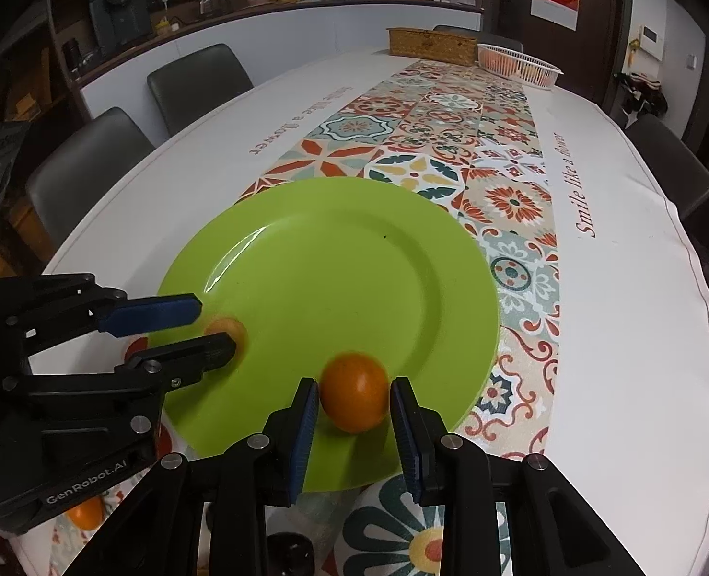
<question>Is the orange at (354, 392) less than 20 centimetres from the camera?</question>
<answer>Yep.</answer>
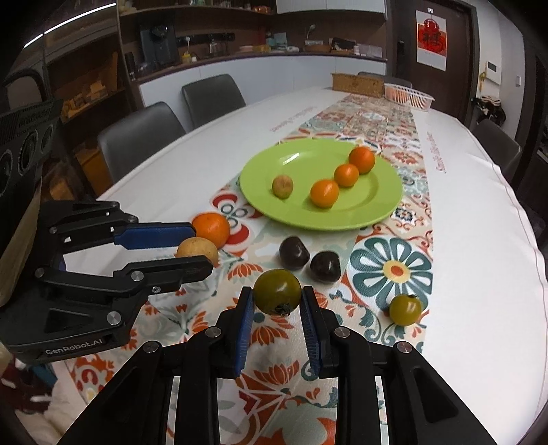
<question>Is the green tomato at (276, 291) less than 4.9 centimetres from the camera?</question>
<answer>Nope.</answer>
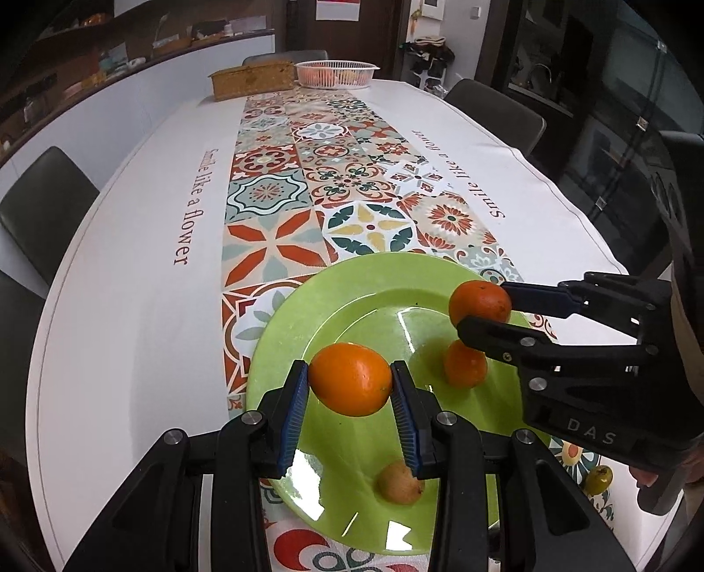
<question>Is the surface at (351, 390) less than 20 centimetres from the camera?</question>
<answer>Yep.</answer>
